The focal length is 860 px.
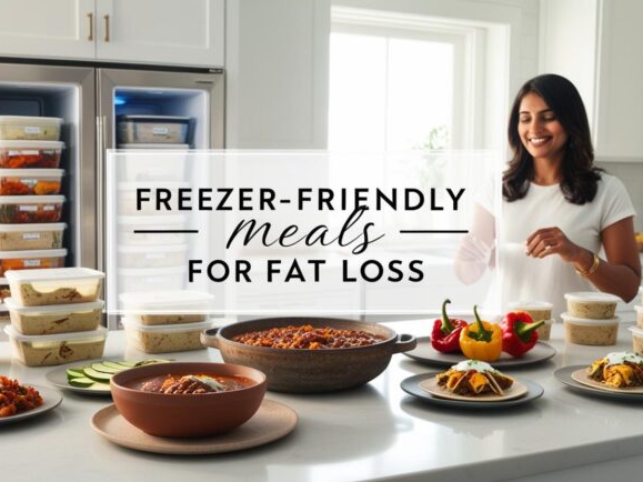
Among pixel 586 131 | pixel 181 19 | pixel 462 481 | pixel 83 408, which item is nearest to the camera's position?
pixel 462 481

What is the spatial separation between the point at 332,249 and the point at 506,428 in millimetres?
651

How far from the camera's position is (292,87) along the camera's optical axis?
4077mm

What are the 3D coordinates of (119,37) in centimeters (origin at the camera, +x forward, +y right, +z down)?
(334, -79, -80)

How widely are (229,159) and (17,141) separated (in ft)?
3.60

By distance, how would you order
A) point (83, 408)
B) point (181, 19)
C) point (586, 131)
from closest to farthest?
point (83, 408) → point (586, 131) → point (181, 19)

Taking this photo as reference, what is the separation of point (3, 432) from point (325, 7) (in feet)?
10.2

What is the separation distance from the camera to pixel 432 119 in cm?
505

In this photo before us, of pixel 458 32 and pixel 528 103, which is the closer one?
pixel 528 103

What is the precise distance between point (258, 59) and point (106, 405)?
2689mm

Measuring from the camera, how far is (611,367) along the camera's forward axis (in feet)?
5.63

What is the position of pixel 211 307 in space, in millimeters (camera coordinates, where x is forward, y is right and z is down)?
(2074, -266, 160)

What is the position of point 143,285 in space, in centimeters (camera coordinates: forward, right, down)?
(304, -63, 16)

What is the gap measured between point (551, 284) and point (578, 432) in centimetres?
152

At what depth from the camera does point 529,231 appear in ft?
9.79

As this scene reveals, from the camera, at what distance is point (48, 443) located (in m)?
1.35

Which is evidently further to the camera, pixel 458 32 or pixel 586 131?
pixel 458 32

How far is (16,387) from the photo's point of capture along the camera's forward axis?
4.95ft

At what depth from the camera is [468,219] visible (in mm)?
2160

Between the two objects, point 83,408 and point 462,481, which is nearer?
point 462,481

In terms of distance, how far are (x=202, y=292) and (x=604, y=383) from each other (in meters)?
0.95

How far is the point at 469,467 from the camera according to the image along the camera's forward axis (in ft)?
4.23

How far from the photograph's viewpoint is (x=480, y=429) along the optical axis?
1469 mm
